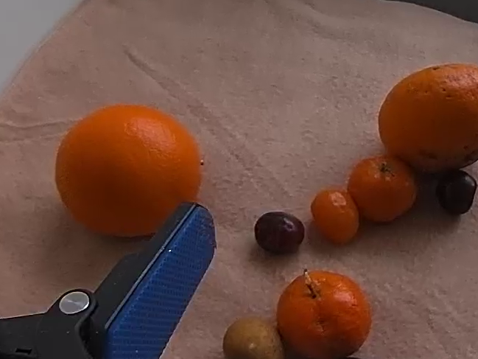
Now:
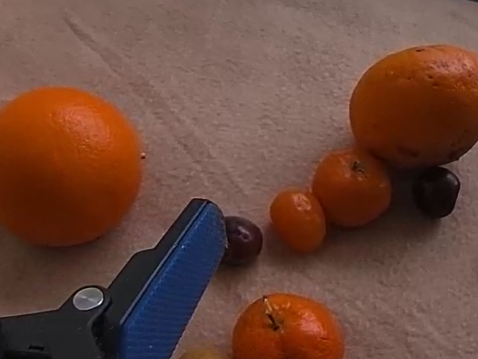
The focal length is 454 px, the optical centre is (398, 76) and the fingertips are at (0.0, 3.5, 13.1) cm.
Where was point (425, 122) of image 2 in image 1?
[440, 129]
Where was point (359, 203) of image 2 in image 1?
[387, 199]
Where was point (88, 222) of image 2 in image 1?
[156, 215]
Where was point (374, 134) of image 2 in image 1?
[399, 142]
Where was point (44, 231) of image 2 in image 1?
[118, 224]
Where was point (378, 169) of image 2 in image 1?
[403, 171]
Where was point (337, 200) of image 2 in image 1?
[368, 198]
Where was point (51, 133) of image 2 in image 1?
[126, 139]
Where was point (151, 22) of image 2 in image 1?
[203, 54]
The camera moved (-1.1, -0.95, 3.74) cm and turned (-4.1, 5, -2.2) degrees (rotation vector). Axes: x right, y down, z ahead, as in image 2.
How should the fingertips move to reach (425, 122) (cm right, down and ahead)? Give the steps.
Match in image 1: (440, 129)
Lens distortion: small
Corrected for the turn = (440, 129) rotated by (4.1, -5, 2.2) degrees = (399, 97)
Parallax in x = 399 − 425 = -26 px
Pixels from centre = 399 − 398 = 1 px
Depth = (focal length × move right − pixels from centre × move ahead) ÷ parallax = (454 × (-1.1) − 1 × 3.74) ÷ (-26) = (-499.4 − 3.74) ÷ (-26) = -503.14 ÷ (-26) = 19.4 cm
Right of the camera = (x − centre x) × depth ÷ focal length = (425 − 398) × 19.4 ÷ 454 = 1.2 cm
Down from the camera = (y − centre y) × depth ÷ focal length = (122 − 76) × 19.4 ÷ 454 = 2.0 cm
From the fingertips = (right, down, depth) − fingertips = (1.2, 2.0, 19.4) − (0.0, 3.5, 13.1) = (1.2, -1.5, 6.3) cm
Between the fingers? no
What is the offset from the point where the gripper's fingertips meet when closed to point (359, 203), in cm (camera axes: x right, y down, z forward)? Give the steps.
Match in image 1: (387, 199)
Lens distortion: small
Corrected for the turn = (387, 199) rotated by (4.1, -5, 2.2) degrees = (344, 164)
Parallax in y = 164 − 203 = -39 px
Pixels from centre = 164 − 76 = 88 px
Depth = (focal length × move down − pixels from centre × move ahead) ÷ parallax = (454 × (-0.95) − 88 × 3.74) ÷ (-39) = (-431.3 − 329.12) ÷ (-39) = -760.42 ÷ (-39) = 19.5 cm
Right of the camera = (x − centre x) × depth ÷ focal length = (359 − 398) × 19.5 ÷ 454 = -1.7 cm
Down from the camera = (y − centre y) × depth ÷ focal length = (203 − 76) × 19.5 ÷ 454 = 5.5 cm
From the fingertips = (right, down, depth) − fingertips = (-1.7, 5.5, 19.5) − (0.0, 3.5, 13.1) = (-1.7, 2.0, 6.4) cm
Between the fingers? no
